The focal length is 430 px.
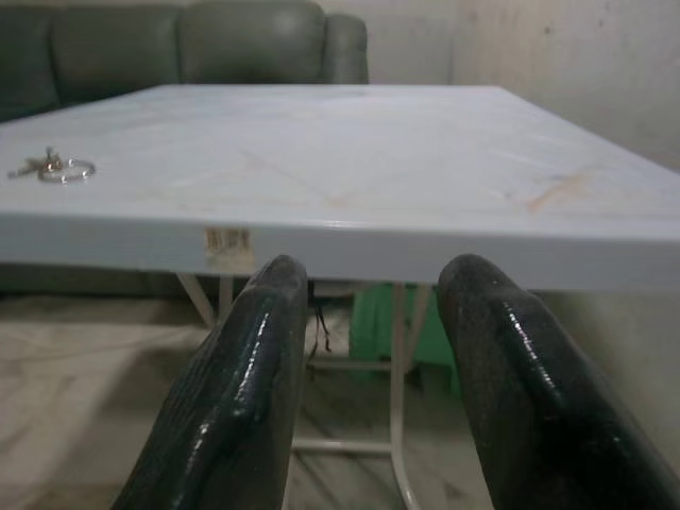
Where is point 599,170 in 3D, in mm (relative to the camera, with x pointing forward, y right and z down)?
(404, 246, -76)

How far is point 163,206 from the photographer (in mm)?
309

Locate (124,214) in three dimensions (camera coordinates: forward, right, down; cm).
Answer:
(29.7, -14.8, -2.5)

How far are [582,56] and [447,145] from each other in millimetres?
498

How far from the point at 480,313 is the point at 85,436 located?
115.4cm

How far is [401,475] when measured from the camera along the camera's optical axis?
0.771 metres

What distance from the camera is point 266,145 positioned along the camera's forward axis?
472mm

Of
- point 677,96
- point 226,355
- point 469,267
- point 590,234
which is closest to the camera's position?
point 226,355

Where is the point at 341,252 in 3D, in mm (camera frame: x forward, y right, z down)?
(289, 2, 1)

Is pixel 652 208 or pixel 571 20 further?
pixel 571 20

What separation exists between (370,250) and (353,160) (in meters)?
0.159

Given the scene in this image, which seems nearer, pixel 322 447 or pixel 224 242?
pixel 224 242

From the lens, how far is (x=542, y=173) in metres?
0.392

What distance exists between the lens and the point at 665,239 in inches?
11.08

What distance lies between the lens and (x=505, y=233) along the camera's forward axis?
28.3 cm

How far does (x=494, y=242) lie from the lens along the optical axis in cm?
28.4

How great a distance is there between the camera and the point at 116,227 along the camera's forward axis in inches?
11.55

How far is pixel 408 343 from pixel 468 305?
2.418 ft

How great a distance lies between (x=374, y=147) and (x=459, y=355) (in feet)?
1.340

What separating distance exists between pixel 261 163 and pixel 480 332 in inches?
14.17

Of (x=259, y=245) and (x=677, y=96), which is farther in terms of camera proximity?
(x=677, y=96)

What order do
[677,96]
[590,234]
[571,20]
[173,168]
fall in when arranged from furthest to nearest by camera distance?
[571,20] > [677,96] > [173,168] > [590,234]

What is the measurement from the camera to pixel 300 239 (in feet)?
0.947
